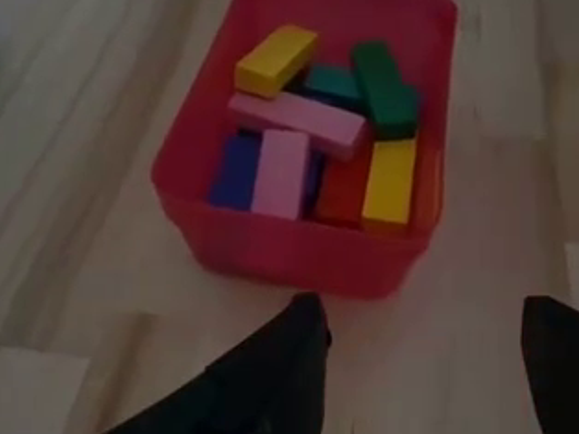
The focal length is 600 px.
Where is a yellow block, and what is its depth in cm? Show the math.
Location: (271, 63)
Edge pixels: (259, 44), (292, 76)
Apparent span = sqrt((292 - 259)^2 + (76 - 44)^2) = 46 px
Physical span ≈ 2.8 cm
Distance = focal length * physical span / apparent span = 600 * 2.8 / 46 = 36.5 cm
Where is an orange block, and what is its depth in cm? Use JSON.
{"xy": [345, 172], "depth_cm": 33.3}
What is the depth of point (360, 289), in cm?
29.6
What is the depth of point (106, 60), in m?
0.388
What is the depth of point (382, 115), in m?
0.342
